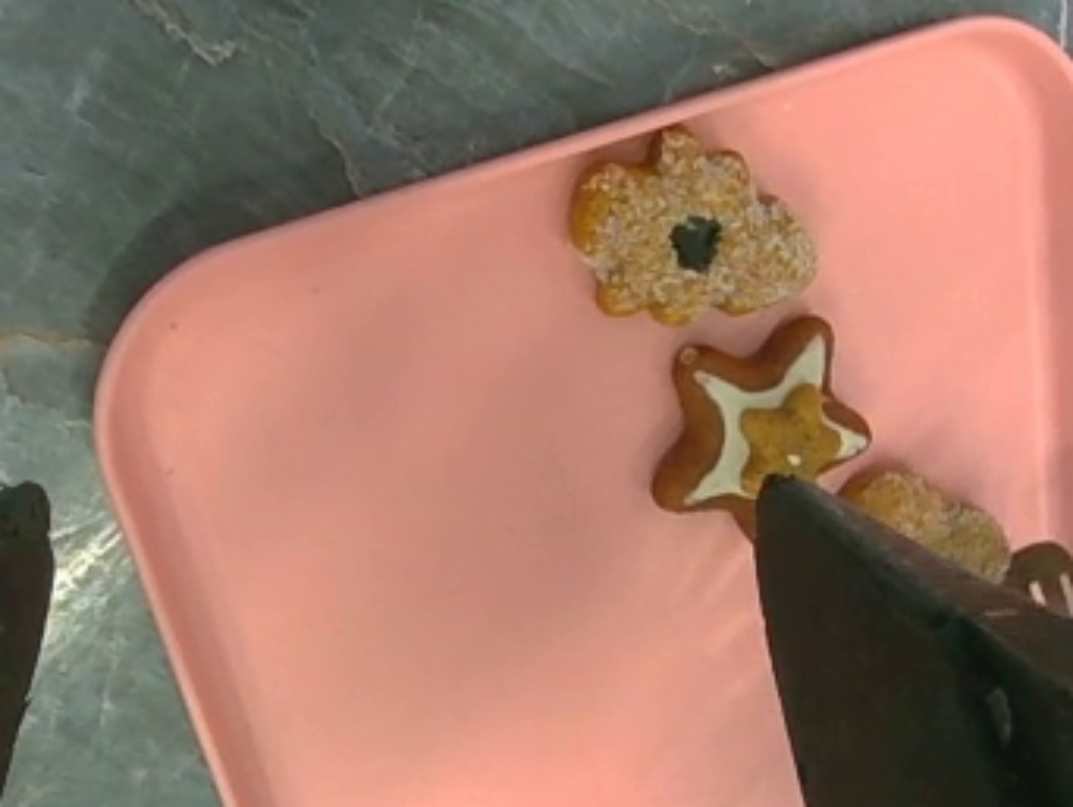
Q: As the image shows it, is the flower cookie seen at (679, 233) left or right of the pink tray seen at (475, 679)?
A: Right.
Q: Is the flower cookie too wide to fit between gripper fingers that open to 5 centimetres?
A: No.
